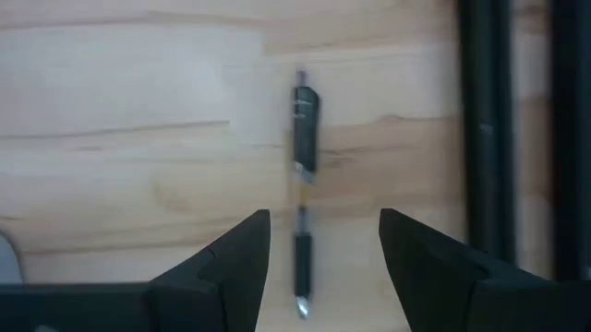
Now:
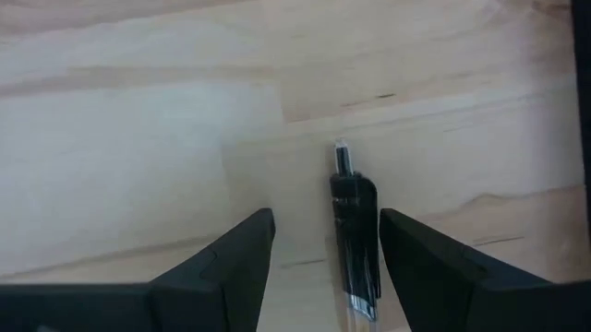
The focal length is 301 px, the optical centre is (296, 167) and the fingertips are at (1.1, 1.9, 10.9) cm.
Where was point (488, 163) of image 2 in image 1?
[395, 94]
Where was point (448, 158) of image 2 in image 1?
[369, 88]
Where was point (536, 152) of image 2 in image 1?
[426, 89]
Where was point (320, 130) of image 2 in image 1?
[287, 62]
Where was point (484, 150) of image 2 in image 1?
[392, 85]
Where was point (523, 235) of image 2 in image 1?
[415, 145]
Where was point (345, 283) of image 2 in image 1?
[294, 156]
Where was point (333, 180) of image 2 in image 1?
[292, 91]
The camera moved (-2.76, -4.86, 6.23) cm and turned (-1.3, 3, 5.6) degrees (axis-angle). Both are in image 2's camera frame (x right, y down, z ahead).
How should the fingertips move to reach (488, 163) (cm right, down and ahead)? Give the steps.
Same point in image 1: (395, 94)
Lens distortion: small
With the camera's turn undone = (395, 94) rotated by (1.3, -3, -5.6) degrees = (371, 79)
Parallax in x = 371 − 488 = -117 px
Pixels from centre = 371 − 296 = 75 px
Depth = (focal length × move right − pixels from centre × move ahead) ÷ parallax = (301 × (-2.76) − 75 × 6.23) ÷ (-117) = (-830.76 − 467.25) ÷ (-117) = -1298.01 ÷ (-117) = 11.1 cm
Right of the camera = (x − centre x) × depth ÷ focal length = (488 − 296) × 11.1 ÷ 301 = 7.1 cm
Down from the camera = (y − centre y) × depth ÷ focal length = (163 − 167) × 11.1 ÷ 301 = -0.1 cm
From the fingertips = (right, down, depth) − fingertips = (7.1, -0.1, 11.1) − (1.1, 1.9, 10.9) = (6.0, -2.0, 0.2) cm
Between the fingers? no
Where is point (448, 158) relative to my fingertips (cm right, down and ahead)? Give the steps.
Same point in image 1: (369, 88)
Lens distortion: small
With the camera's turn undone = (369, 88) rotated by (1.3, -3, -5.6) degrees = (345, 76)
Parallax in x = 345 − 448 = -103 px
Pixels from centre = 345 − 296 = 49 px
Depth = (focal length × move right − pixels from centre × move ahead) ÷ parallax = (301 × (-2.76) − 49 × 6.23) ÷ (-103) = (-830.76 − 305.27) ÷ (-103) = -1136.03 ÷ (-103) = 11.0 cm
Right of the camera = (x − centre x) × depth ÷ focal length = (448 − 296) × 11.0 ÷ 301 = 5.6 cm
Down from the camera = (y − centre y) × depth ÷ focal length = (158 − 167) × 11.0 ÷ 301 = -0.3 cm
From the fingertips = (right, down, depth) − fingertips = (5.6, -0.3, 11.0) − (1.1, 1.9, 10.9) = (4.5, -2.2, 0.1) cm
Between the fingers? no
